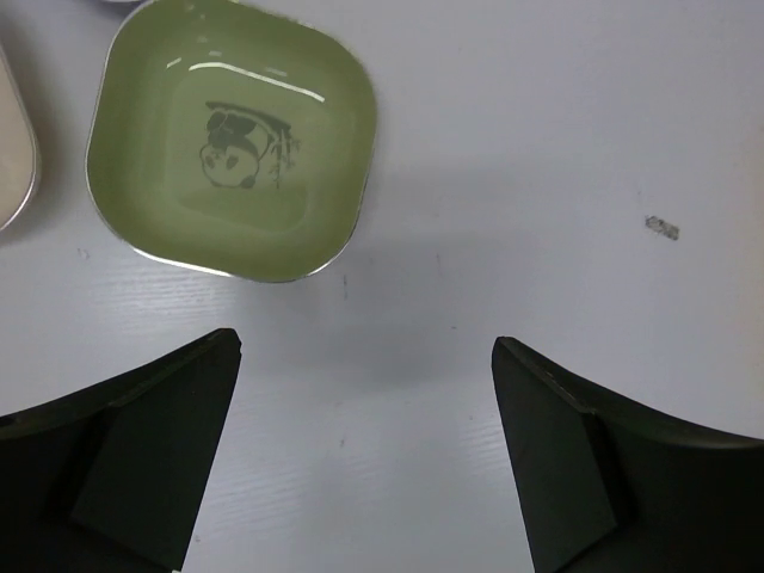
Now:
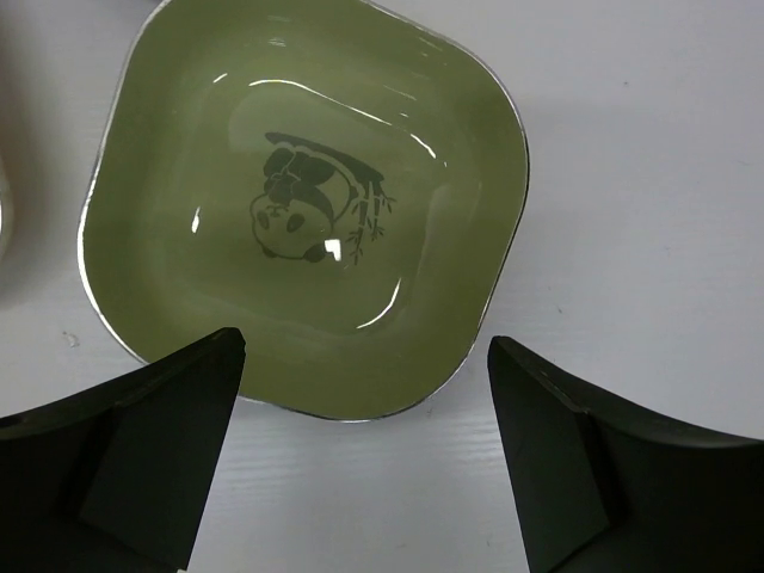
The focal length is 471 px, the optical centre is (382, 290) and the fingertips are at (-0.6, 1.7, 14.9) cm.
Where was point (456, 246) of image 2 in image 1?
[344, 167]
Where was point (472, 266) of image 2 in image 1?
[352, 176]
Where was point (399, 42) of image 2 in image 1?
[284, 32]
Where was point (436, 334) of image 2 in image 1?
[335, 224]
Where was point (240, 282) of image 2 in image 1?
[198, 204]
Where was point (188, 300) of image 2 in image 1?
[165, 218]
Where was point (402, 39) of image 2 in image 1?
[286, 31]
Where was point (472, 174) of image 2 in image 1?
[348, 118]
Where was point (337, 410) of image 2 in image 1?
[280, 276]
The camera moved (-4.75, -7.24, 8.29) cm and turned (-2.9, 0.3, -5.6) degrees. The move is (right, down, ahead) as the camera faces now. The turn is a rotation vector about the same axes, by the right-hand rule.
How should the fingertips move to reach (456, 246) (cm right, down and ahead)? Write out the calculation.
Match in image 1: (344, 167)
Lens distortion: small
Corrected for the turn = (344, 167) rotated by (2.9, -0.3, 5.6) degrees = (354, 138)
Shift in y = 138 - 246 = -108 px
Pixels from centre = 138 - 290 = -152 px
Depth = (focal length × move down - pixels from centre × move ahead) / shift = (471 × (-7.24) - (-152) × 8.29) / (-108) = (-3410.04 - (-1260.08)) / (-108) = -2149.96 / (-108) = 19.9 cm
Right of the camera = (x - centre x) × depth / focal length = (456 - 382) × 19.9 / 471 = 3.1 cm
Down from the camera = (y - centre y) × depth / focal length = (246 - 290) × 19.9 / 471 = -1.9 cm
Offset = (right, down, depth) - fingertips = (3.1, -1.9, 19.9) - (-0.6, 1.7, 14.9) = (3.7, -3.6, 5.0) cm
Is that point where the fingertips would close? no
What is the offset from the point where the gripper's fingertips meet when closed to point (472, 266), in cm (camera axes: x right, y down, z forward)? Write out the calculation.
Match in image 1: (352, 176)
Lens distortion: small
Corrected for the turn = (352, 176) rotated by (2.9, -0.3, 5.6) degrees = (362, 148)
Shift in y = 148 - 266 = -118 px
Pixels from centre = 148 - 290 = -142 px
Depth = (focal length × move down - pixels from centre × move ahead) / shift = (471 × (-7.24) - (-142) × 8.29) / (-118) = (-3410.04 - (-1177.18)) / (-118) = -2232.86 / (-118) = 18.9 cm
Right of the camera = (x - centre x) × depth / focal length = (472 - 382) × 18.9 / 471 = 3.6 cm
Down from the camera = (y - centre y) × depth / focal length = (266 - 290) × 18.9 / 471 = -1.0 cm
Offset = (right, down, depth) - fingertips = (3.6, -1.0, 18.9) - (-0.6, 1.7, 14.9) = (4.2, -2.7, 4.0) cm
Is that point where the fingertips would close? no
